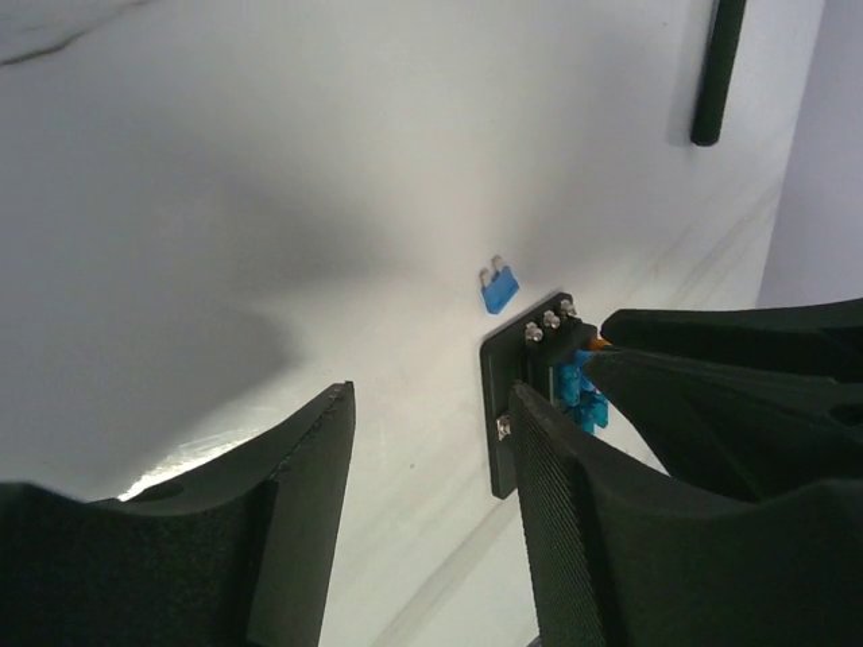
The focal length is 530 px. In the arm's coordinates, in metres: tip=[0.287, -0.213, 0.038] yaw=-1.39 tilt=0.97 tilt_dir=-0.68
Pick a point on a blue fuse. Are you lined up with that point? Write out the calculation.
Blue fuse: pixel (499, 282)
Spot straight below the gripper: (337, 361)
Error right in the picture ~ 0.084 m
Error up in the picture ~ 0.012 m
Picture right, in the arm's axes = (cos(yaw), sin(yaw)) = (cos(-1.39), sin(-1.39)) = (0.180, -0.984)
Picture up, in the arm's axes = (-sin(yaw), cos(yaw)) = (0.984, 0.180)
Move = error right * picture right + error up * picture up = 0.084 * (0.180, -0.984) + 0.012 * (0.984, 0.180) = (0.027, -0.080) m
Target = tip + move = (0.287, -0.213) + (0.027, -0.080) = (0.314, -0.293) m
Distance to move = sqrt(0.027**2 + (-0.080)**2) = 0.084 m
Lined up (within 0.02 m)? 0.084 >= 0.02, so no
